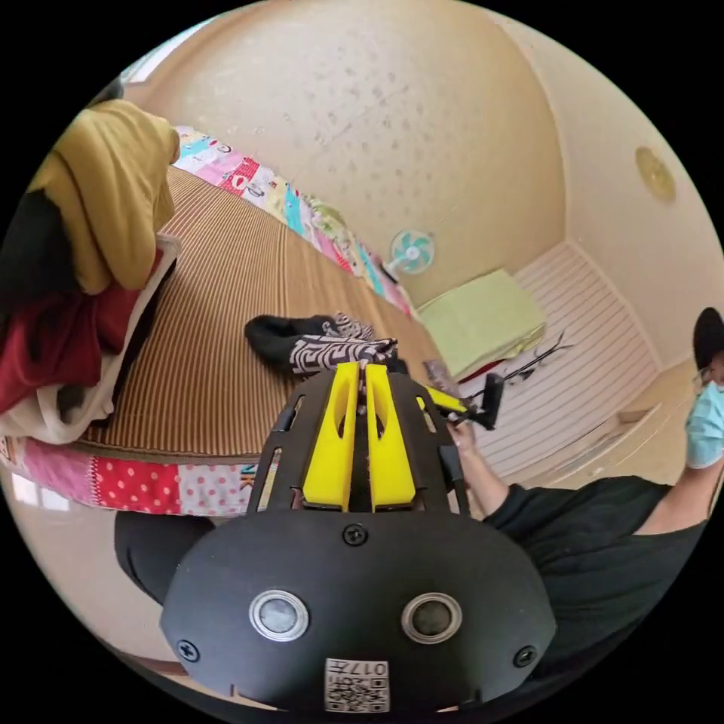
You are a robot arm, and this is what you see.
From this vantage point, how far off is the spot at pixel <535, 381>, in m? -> 1.947 m
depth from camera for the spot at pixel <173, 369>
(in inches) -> 9.1 in
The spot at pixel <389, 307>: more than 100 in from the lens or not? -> no
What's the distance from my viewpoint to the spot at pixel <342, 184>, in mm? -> 1117 mm
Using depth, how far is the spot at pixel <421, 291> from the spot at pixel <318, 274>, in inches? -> 70.5 in
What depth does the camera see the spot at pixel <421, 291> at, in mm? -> 2243 mm
